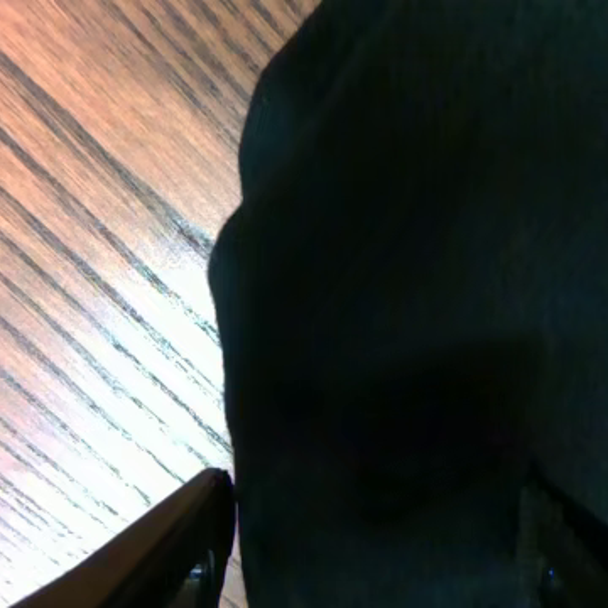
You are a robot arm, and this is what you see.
Measured left/right from the fingertips, the black garment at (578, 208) sits thirty millimetres right.
To line the gripper up with the black garment in its own frame, it must move fifty millimetres up.
In the gripper's forward direction, the gap from the tips to the black garment measures seven millimetres.
